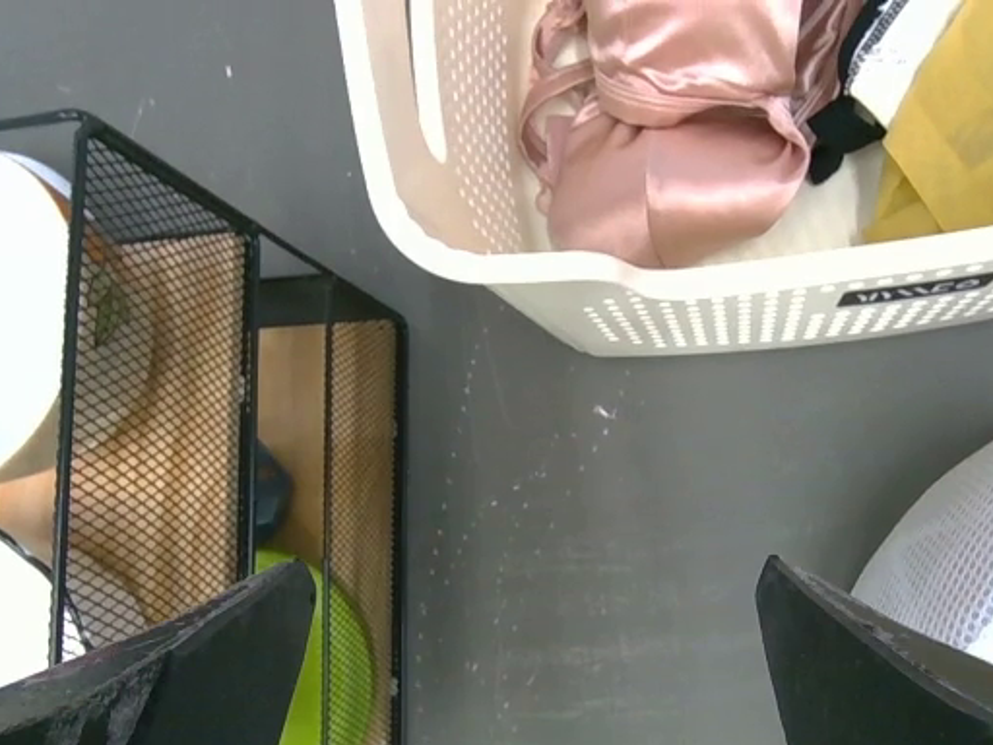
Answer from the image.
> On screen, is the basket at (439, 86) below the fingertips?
no
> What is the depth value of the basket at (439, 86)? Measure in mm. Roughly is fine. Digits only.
318
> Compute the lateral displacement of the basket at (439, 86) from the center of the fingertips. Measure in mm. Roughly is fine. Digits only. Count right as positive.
-43
